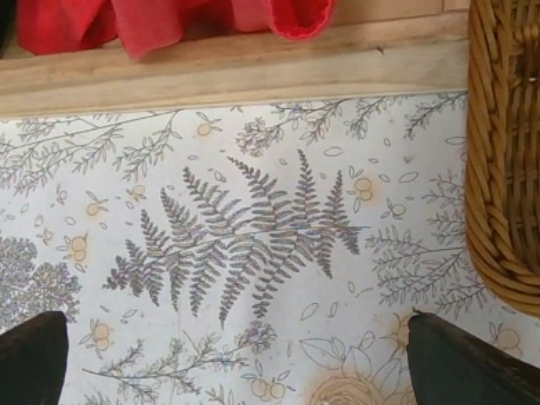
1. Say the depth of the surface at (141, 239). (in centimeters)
36.5
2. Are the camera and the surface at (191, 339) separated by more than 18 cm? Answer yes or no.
yes
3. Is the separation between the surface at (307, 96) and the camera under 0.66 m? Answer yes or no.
yes
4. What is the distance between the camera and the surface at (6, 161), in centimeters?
41.2
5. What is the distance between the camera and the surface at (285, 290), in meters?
0.331
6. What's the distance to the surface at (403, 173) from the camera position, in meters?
0.333
